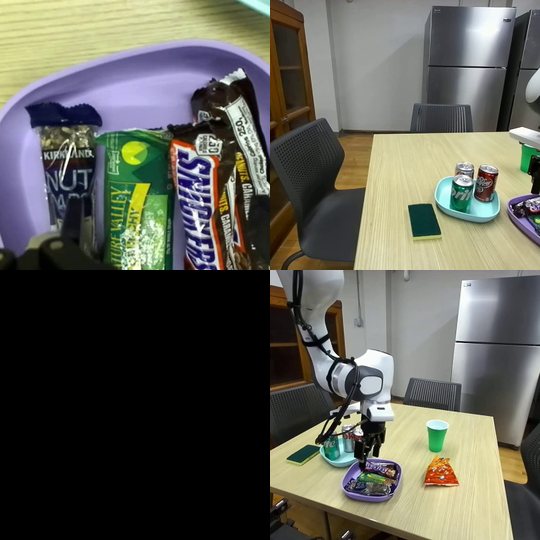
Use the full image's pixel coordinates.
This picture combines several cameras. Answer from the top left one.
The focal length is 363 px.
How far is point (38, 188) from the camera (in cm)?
24.0
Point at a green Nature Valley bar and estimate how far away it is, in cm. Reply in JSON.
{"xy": [133, 163], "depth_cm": 20.4}
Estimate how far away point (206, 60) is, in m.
0.192
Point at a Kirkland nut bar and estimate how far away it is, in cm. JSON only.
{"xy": [69, 173], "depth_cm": 21.3}
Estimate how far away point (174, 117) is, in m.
0.219
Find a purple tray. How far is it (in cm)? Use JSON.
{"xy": [161, 93], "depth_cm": 21.6}
